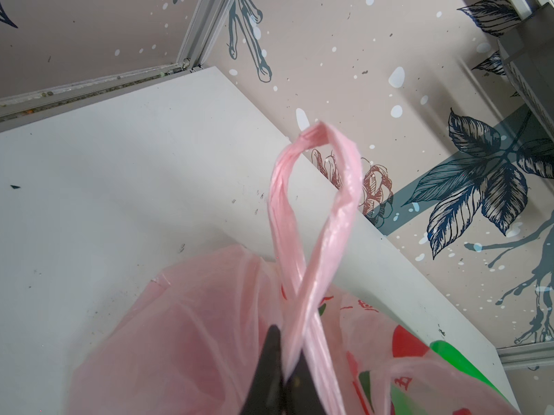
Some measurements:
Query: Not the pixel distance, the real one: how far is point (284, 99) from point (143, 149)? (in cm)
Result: Roughly 34cm
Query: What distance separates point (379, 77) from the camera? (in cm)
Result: Roughly 46cm
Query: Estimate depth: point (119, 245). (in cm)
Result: Roughly 23cm
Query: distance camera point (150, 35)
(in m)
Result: Roughly 0.40m
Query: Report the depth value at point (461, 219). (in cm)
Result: Roughly 57cm
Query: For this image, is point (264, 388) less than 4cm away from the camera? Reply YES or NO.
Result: NO
